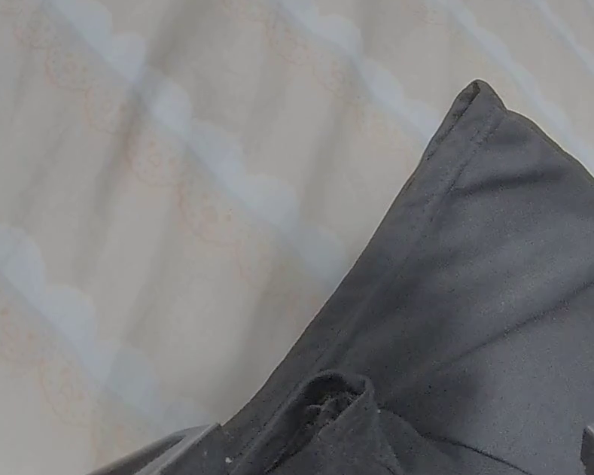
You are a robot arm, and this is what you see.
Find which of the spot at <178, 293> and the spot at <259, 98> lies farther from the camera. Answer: spot at <259, 98>
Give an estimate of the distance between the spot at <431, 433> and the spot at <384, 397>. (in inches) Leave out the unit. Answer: 1.0
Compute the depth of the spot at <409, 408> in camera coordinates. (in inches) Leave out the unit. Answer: 5.2
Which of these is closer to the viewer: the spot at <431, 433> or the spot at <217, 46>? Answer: spot at <431, 433>
